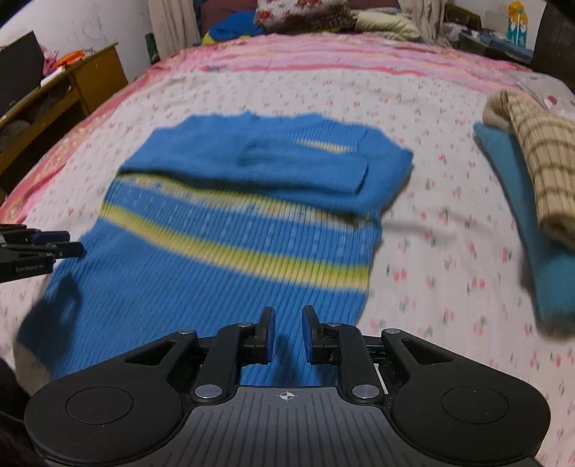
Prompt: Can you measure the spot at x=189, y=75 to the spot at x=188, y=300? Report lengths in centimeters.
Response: 62.1 centimeters

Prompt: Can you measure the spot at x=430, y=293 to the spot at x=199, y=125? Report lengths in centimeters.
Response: 39.4 centimeters

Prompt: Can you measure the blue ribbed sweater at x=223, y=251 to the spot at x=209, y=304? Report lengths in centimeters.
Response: 5.4 centimeters

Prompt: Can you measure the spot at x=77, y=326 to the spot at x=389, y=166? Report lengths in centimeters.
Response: 37.1 centimeters

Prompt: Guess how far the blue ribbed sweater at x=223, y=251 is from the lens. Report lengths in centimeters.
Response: 24.4 centimeters

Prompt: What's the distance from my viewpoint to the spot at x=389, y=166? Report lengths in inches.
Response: 10.2 inches

